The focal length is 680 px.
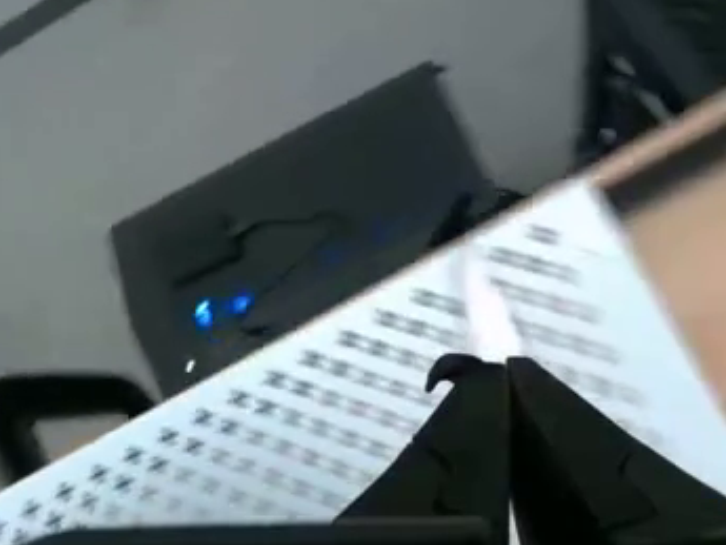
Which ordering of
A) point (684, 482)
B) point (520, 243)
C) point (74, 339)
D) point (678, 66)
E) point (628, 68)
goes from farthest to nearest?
point (74, 339) → point (628, 68) → point (678, 66) → point (520, 243) → point (684, 482)

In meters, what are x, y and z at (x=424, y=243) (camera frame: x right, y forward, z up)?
(0.071, 0.774, 0.034)

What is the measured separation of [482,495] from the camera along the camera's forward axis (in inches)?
2.50

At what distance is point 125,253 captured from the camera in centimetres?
88.3

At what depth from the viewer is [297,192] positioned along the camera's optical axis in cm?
82.8

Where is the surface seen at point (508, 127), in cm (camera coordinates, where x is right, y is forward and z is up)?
(27.3, 125.3, 27.2)

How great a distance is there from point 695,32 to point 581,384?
568mm

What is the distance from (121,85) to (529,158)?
2.959 feet

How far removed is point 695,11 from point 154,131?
44.95 inches

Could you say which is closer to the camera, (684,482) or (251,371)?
(684,482)

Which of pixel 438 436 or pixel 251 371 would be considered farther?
pixel 251 371

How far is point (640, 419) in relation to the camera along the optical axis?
0.213 m

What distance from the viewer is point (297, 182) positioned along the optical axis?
2.723 feet

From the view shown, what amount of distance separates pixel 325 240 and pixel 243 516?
57.5 centimetres

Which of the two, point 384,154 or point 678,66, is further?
point 384,154

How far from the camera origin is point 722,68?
24.85 inches

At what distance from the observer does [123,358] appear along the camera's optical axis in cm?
142.7

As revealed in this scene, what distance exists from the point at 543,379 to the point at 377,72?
52.10 inches

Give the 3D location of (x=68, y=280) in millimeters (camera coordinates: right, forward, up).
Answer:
(-610, 1494, -17)

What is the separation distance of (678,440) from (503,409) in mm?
154

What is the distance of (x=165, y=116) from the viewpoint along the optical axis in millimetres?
1485

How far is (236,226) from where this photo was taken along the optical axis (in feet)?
2.769

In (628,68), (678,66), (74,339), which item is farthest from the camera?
(74,339)
